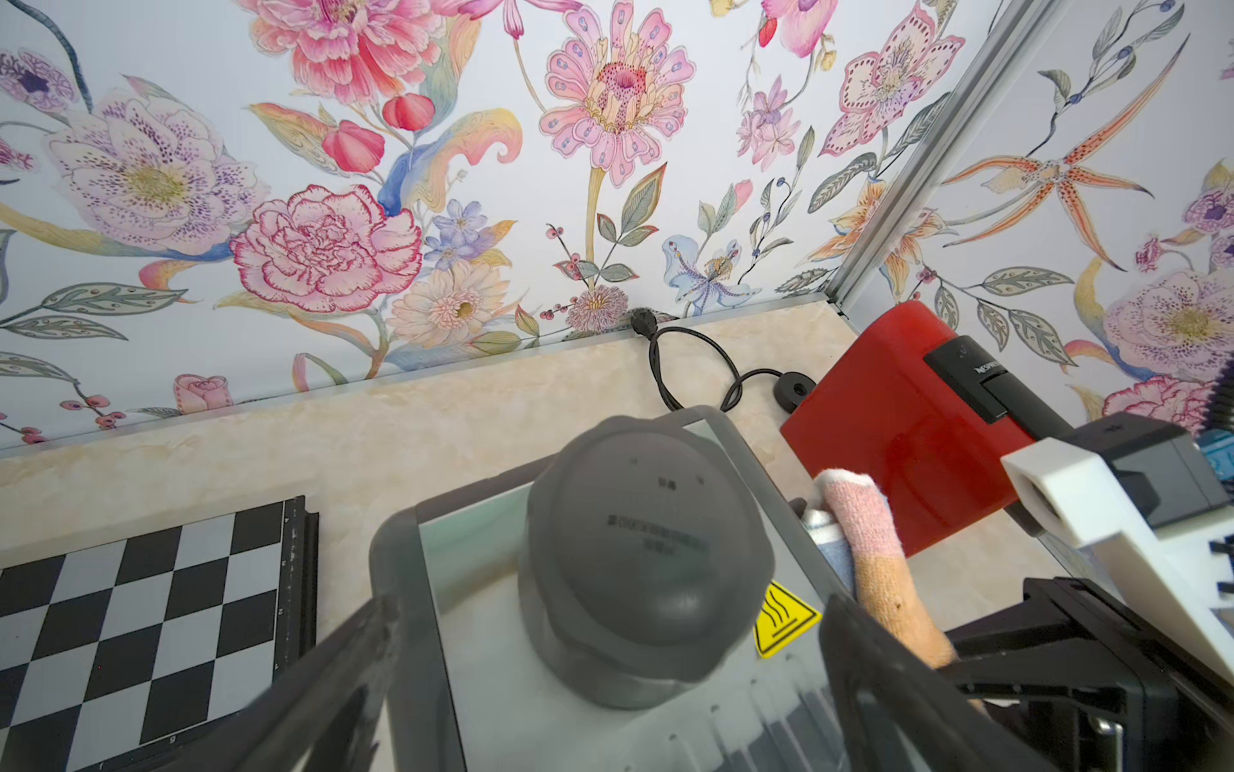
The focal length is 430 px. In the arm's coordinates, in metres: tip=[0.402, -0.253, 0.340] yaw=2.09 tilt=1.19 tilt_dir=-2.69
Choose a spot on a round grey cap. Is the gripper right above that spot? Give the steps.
Round grey cap: at (641, 568)
Spot straight below the gripper: (602, 636)
Gap right in the image ≈ 0.009 m
Gap up in the image ≈ 0.013 m
Image right, in the arm's axes = (cos(yaw), sin(yaw)) = (cos(2.09), sin(2.09)) = (-0.496, 0.868)
Image up, in the arm's axes = (-sin(yaw), cos(yaw)) = (-0.868, -0.496)
Move = gap right × image right + gap up × image up = 0.009 × (-0.496, 0.868) + 0.013 × (-0.868, -0.496) = (-0.016, 0.001) m
Goal = tip + move = (0.402, -0.253) + (-0.016, 0.001) = (0.386, -0.252) m
Length of the move = √((-0.016)² + 0.001²) = 0.016 m
Lined up (within 0.02 m)? 0.016 < 0.02, so yes
